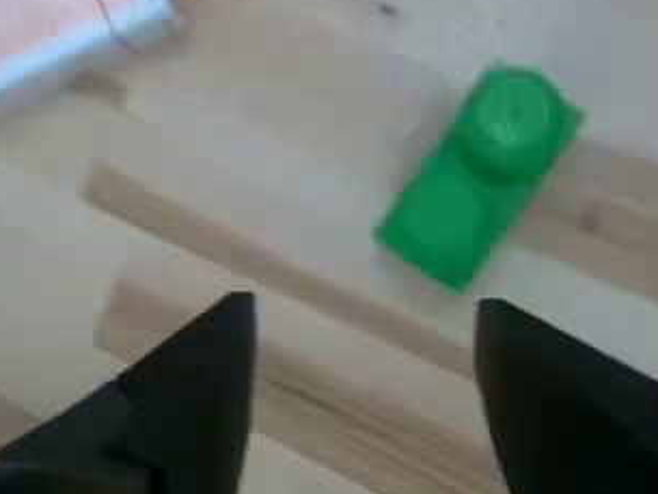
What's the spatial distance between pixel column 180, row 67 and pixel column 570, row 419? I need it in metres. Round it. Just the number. 0.20
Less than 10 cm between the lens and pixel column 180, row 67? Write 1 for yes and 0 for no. 0
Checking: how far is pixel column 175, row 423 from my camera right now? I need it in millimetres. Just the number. 67
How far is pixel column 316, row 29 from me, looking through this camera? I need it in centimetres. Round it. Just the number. 23
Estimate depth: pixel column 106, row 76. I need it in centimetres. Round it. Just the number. 25
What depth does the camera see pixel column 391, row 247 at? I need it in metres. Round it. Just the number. 0.20
